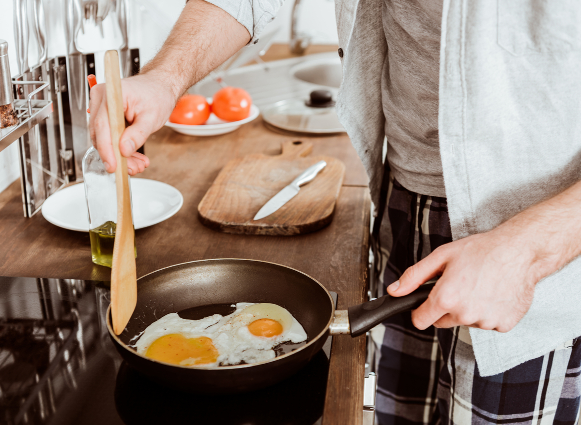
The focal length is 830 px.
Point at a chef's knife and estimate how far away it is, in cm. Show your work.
Pixel: (289, 190)
Edge pixels: (254, 219), (324, 161)
Apparent size = √((324 - 254)² + (219 - 161)²) = 91 px
Physical size ≈ 13.3 cm
Depth = focal length × physical size / apparent size = 830 × 13.3 / 91 = 121.3 cm
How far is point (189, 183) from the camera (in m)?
1.313
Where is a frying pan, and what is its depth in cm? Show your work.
Pixel: (235, 291)
Edge pixels: (107, 326), (425, 298)
Apparent size = √((425 - 107)² + (326 - 298)²) = 319 px
Physical size ≈ 36.2 cm
Depth = focal length × physical size / apparent size = 830 × 36.2 / 319 = 94.2 cm
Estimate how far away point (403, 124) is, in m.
1.071
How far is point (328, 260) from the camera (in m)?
1.067
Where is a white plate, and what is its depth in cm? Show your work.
Pixel: (142, 201)
Edge pixels: (42, 211), (183, 199)
Apparent size = √((183 - 42)² + (211 - 199)²) = 142 px
Physical size ≈ 20.3 cm
Depth = focal length × physical size / apparent size = 830 × 20.3 / 142 = 118.7 cm
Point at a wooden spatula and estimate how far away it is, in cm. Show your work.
Pixel: (123, 208)
Edge pixels: (114, 50), (123, 329)
Apparent size = √((123 - 114)² + (329 - 50)²) = 279 px
Physical size ≈ 28.6 cm
Depth = focal length × physical size / apparent size = 830 × 28.6 / 279 = 85.1 cm
